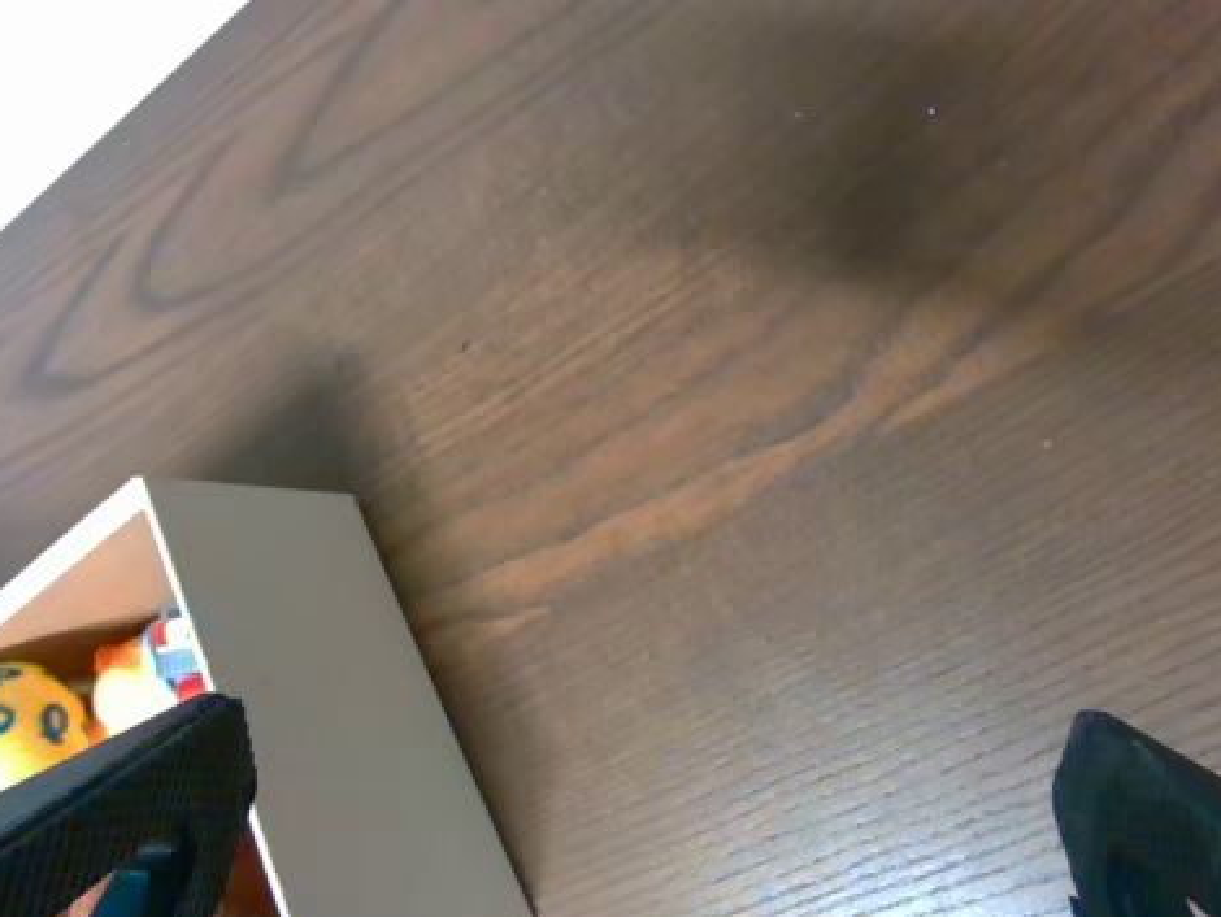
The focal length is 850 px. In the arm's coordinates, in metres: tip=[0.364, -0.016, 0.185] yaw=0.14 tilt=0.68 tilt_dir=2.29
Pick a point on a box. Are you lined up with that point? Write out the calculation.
Box: pixel (380, 853)
Spot straight below the gripper: (886, 644)
Error right in the picture ≈ -0.146 m
Error up in the picture ≈ -0.066 m
Picture right, in the arm's axes = (cos(yaw), sin(yaw)) = (cos(0.14), sin(0.14)) = (0.990, 0.140)
Picture up, in the arm's axes = (-sin(yaw), cos(yaw)) = (-0.140, 0.990)
Move = error right × picture right + error up × picture up = -0.146 × (0.990, 0.140) + (-0.066) × (-0.140, 0.990) = (-0.135, -0.086) m
New position = tip + move = (0.364, -0.016) + (-0.135, -0.086) = (0.229, -0.102) m
Length of the move = √((-0.135)² + (-0.086)²) = 0.160 m
Lined up (within 0.02 m)? 0.160 ≥ 0.02, so no
